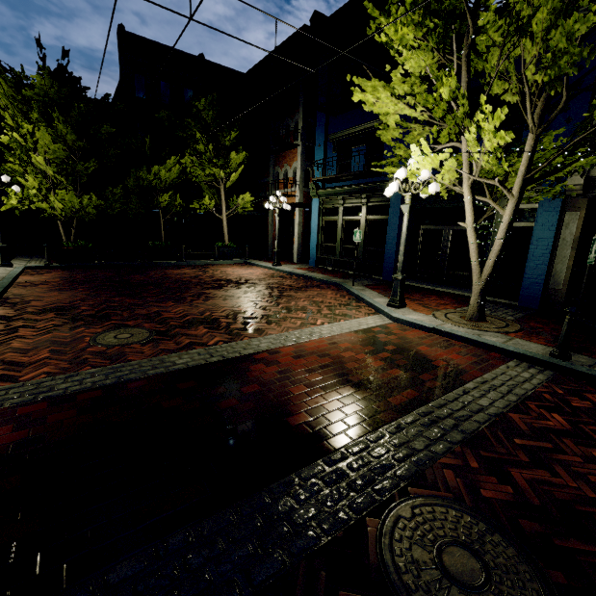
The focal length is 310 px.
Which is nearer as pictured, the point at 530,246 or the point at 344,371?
the point at 344,371

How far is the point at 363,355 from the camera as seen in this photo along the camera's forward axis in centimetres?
524

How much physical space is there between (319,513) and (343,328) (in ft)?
14.9

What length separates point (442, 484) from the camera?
2.60 metres

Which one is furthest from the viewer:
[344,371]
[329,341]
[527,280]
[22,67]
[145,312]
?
[22,67]

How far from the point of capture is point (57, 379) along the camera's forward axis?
13.2ft

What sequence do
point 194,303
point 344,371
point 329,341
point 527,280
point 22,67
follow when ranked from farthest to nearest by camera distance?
1. point 22,67
2. point 527,280
3. point 194,303
4. point 329,341
5. point 344,371

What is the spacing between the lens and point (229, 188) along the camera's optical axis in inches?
1018

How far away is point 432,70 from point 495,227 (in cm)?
567

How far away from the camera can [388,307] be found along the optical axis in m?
8.13

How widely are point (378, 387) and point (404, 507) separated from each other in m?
1.89

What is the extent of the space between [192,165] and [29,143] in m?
6.47

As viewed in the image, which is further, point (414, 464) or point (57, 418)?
point (57, 418)

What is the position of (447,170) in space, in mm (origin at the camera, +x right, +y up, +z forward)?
(3344, 2844, 6909)

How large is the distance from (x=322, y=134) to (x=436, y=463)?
1567cm

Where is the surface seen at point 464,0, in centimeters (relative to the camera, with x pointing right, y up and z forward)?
(318, 568, 592)

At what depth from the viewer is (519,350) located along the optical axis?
17.6ft

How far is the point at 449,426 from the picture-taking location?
3396mm

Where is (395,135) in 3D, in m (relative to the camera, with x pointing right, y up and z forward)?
(2.60, 4.35, 8.26)

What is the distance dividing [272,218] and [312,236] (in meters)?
4.91

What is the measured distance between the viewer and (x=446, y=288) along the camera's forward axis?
1107 centimetres

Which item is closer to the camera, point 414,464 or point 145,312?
point 414,464

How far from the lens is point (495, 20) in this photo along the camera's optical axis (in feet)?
20.0
